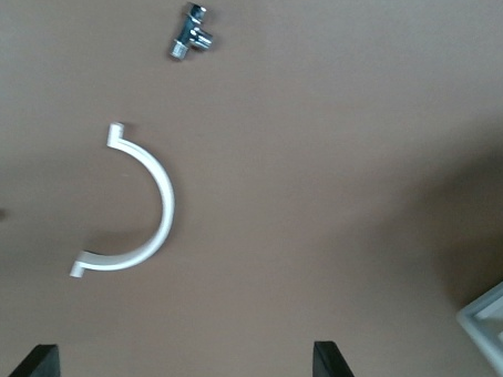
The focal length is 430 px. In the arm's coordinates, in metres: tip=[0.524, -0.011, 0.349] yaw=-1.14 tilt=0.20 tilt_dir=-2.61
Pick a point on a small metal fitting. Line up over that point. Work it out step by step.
Small metal fitting: at (188, 32)
Where the gripper would land: (200, 156)
Offset right in the picture ≈ -0.007 m
Offset up in the picture ≈ 0.138 m
Picture right, in the arm's axes = (cos(yaw), sin(yaw)) = (cos(-1.14), sin(-1.14)) = (0.418, -0.909)
Picture up, in the arm's axes = (-sin(yaw), cos(yaw)) = (0.909, 0.418)
Move = offset right × picture right + offset up × picture up = -0.007 × (0.418, -0.909) + 0.138 × (0.909, 0.418) = (0.123, 0.064) m
Target = tip + move = (0.524, -0.011) + (0.123, 0.064) = (0.647, 0.053) m
Distance to move = √(0.123² + 0.064²) = 0.139 m
Lined up to begin with (within 0.02 m)? 0.139 ≥ 0.02, so no
